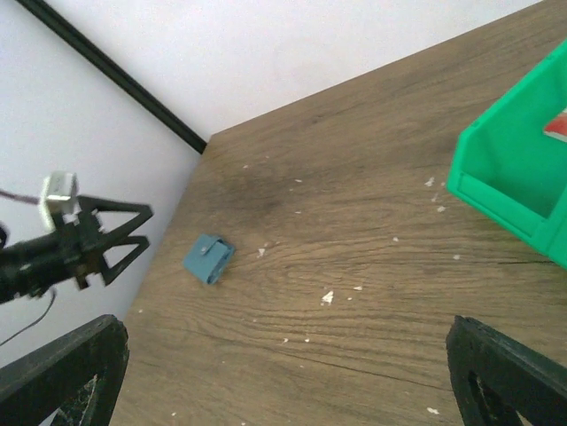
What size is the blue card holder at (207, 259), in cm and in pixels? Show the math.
True size ≈ 7.8 cm
Edge pixels: (196, 276), (221, 239)
Size in pixels = √((221 − 196)² + (276 − 239)²) = 45 px
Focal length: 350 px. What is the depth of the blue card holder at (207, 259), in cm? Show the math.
Depth = focal length × true size / size in pixels = 350 × 7.8 / 45 = 60.7 cm
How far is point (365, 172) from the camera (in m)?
0.517
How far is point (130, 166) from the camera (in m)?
0.847
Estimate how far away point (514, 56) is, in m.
0.459
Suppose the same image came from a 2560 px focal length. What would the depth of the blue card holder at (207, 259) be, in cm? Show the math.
Depth = focal length × true size / size in pixels = 2560 × 7.8 / 45 = 443.7 cm
